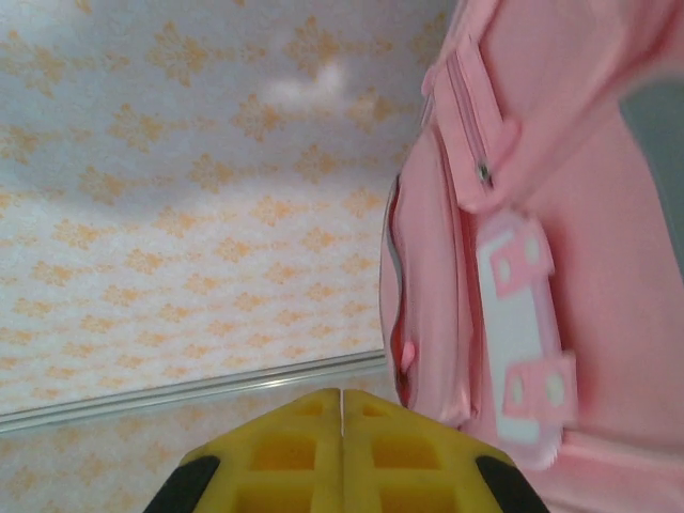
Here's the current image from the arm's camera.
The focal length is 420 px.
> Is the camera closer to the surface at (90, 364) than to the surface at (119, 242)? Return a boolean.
False
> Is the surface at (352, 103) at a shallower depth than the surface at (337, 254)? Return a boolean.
True
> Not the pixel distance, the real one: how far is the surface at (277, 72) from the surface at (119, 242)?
0.314 m.
